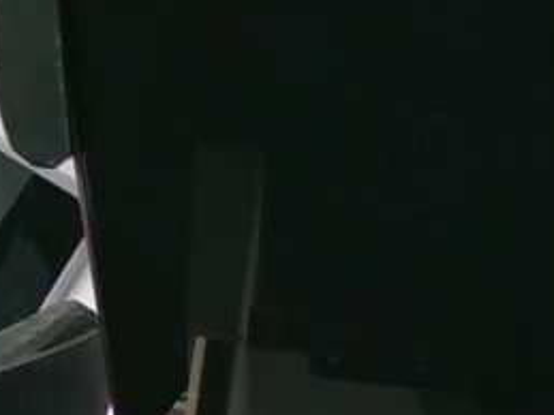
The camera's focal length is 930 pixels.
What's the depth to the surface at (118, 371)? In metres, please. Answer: 0.125 m
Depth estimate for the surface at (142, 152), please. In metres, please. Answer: 0.110 m
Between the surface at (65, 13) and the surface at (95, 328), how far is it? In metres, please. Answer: 0.055 m
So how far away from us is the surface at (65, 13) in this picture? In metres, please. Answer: 0.104 m
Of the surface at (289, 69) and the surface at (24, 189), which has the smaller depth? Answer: The surface at (289, 69)
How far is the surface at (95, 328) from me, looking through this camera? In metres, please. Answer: 0.142 m
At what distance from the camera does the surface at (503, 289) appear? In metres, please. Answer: 0.109 m
